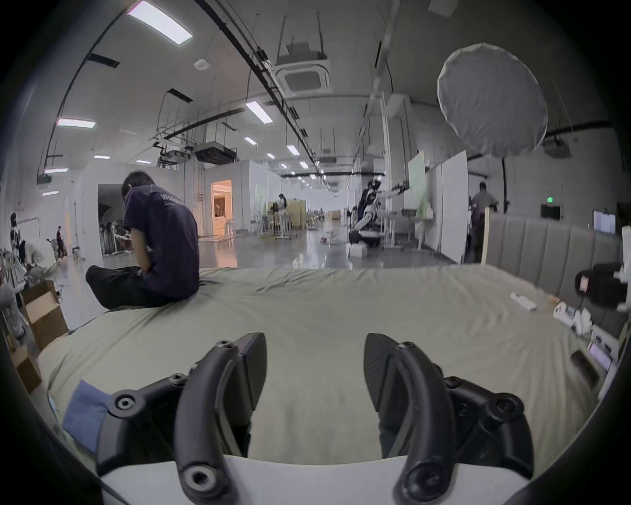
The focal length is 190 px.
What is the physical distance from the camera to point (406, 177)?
17.200 ft

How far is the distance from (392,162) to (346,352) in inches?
247.72

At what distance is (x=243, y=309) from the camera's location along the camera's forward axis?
59.3 centimetres

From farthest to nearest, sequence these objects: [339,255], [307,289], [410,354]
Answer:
1. [339,255]
2. [307,289]
3. [410,354]

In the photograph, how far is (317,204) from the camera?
277.02 inches

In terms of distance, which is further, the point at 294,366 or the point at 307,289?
the point at 307,289

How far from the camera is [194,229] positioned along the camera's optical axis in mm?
752

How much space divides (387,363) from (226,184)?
309.47 inches

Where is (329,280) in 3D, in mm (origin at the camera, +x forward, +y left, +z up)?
(859, -62, -126)

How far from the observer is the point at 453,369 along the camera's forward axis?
0.907ft

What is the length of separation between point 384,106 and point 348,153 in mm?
3129

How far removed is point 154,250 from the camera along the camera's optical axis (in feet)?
1.735

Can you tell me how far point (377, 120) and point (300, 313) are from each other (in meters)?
7.403

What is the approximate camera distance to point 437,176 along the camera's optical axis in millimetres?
3057

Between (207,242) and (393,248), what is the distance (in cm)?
545.7

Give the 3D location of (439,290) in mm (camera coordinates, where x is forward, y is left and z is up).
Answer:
(669, -519, -156)

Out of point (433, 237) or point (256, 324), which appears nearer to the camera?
point (256, 324)

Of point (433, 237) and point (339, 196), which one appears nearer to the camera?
point (433, 237)

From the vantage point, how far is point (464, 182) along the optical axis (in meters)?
2.106

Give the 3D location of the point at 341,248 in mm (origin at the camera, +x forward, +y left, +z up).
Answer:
(4094, -577, 111)

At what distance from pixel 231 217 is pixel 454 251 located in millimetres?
7072

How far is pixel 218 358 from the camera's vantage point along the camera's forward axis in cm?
6.8

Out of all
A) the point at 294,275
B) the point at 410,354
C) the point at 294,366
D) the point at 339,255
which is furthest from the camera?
the point at 339,255
